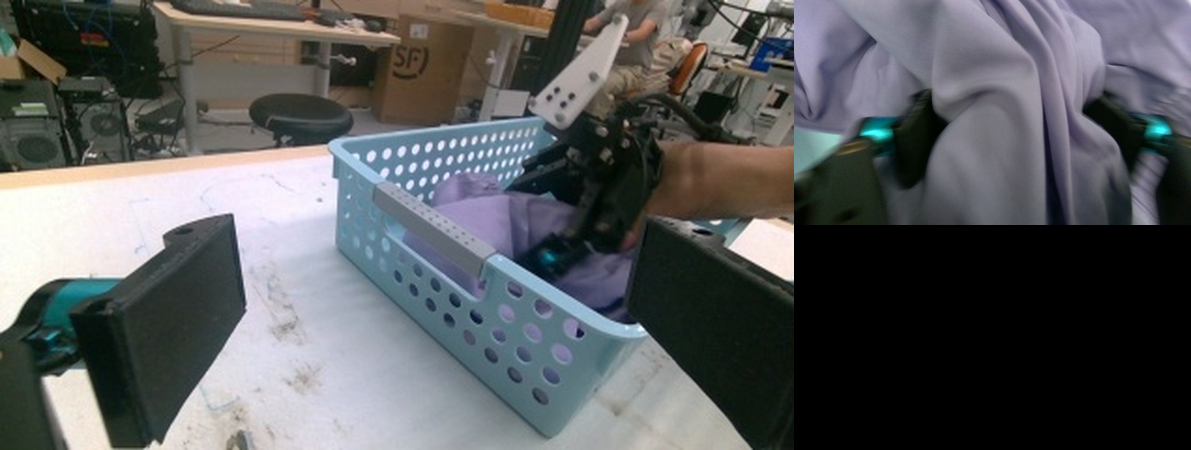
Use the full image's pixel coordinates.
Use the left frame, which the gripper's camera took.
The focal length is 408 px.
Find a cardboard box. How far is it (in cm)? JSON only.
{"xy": [425, 70], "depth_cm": 260.9}
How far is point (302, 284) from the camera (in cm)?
27.2
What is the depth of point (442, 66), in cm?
262.6
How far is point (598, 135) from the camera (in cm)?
27.2
